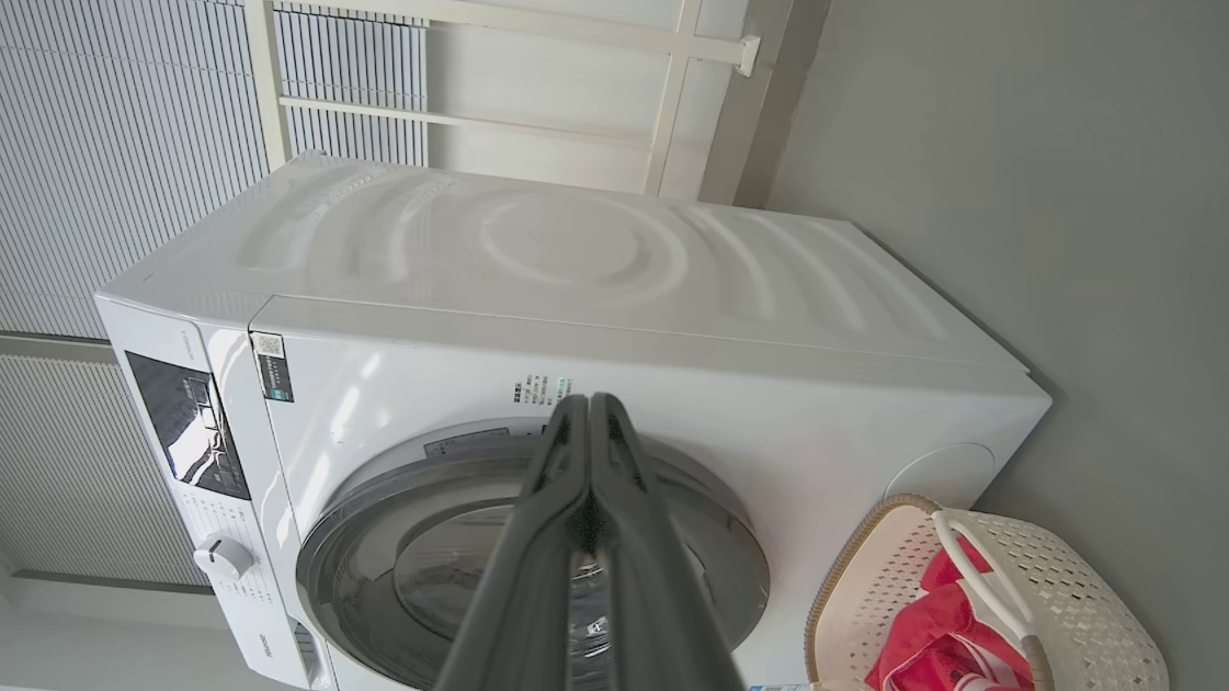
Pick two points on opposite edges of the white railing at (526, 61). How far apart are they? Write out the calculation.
Real size: about 92.9 cm
Edges: (252, 61), (753, 61)
Apparent size = 753 - 252 = 501 px
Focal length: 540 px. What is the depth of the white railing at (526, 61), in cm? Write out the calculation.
Depth = focal length * real size / apparent size = 540 * 92.9 / 501 = 100.1 cm
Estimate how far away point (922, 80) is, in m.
0.642
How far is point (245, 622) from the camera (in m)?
0.612
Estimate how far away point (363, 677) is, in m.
0.664
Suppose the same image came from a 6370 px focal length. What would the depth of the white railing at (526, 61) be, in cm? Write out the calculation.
Depth = focal length * real size / apparent size = 6370 * 92.9 / 501 = 1181.2 cm
